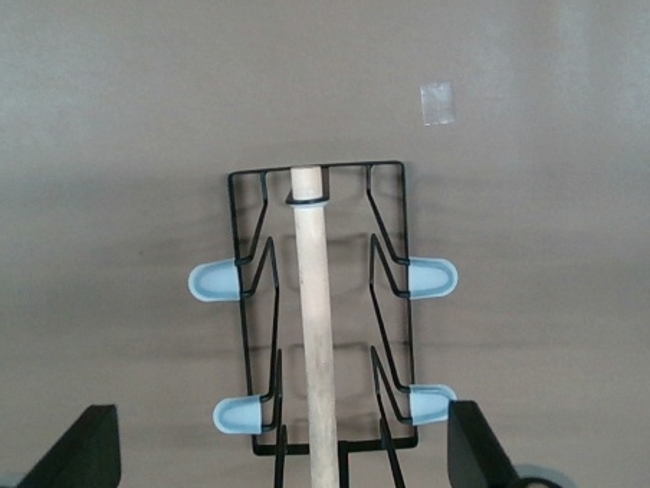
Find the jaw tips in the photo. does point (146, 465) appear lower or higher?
lower

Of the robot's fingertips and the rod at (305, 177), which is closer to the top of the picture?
the rod at (305, 177)

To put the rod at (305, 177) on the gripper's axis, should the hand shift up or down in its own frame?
up

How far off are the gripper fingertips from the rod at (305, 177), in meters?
0.109

